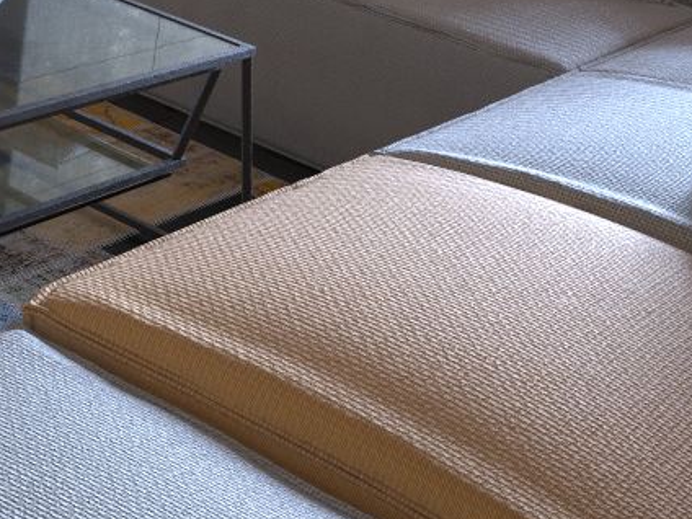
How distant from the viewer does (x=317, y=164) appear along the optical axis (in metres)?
2.82

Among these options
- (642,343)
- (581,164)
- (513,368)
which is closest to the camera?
(513,368)

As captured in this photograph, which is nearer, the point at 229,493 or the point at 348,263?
the point at 229,493

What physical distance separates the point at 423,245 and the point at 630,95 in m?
0.80

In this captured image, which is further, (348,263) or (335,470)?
(348,263)

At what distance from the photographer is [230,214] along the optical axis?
1.70 metres

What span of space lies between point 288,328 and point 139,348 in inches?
5.7

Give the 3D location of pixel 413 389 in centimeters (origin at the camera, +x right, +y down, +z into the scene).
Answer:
(6, 12, 134)

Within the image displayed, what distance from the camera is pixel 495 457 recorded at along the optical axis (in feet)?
4.19

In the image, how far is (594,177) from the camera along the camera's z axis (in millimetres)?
1895

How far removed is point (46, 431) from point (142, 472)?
9 centimetres

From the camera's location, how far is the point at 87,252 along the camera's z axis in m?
2.31

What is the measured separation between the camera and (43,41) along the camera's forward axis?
1.98m

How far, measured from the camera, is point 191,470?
1202 millimetres

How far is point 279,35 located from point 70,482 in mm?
1739

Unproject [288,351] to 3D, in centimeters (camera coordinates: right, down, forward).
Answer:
(-6, 9, 137)

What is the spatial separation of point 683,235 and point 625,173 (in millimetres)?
157

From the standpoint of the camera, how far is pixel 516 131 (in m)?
2.05

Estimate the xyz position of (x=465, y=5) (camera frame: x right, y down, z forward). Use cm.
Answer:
(22, -47, 267)

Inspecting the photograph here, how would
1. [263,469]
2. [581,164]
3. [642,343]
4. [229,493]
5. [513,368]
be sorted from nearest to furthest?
1. [229,493]
2. [263,469]
3. [513,368]
4. [642,343]
5. [581,164]

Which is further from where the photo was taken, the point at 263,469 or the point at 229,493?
the point at 263,469

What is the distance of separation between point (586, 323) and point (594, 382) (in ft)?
0.35

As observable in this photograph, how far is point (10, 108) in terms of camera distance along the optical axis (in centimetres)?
173
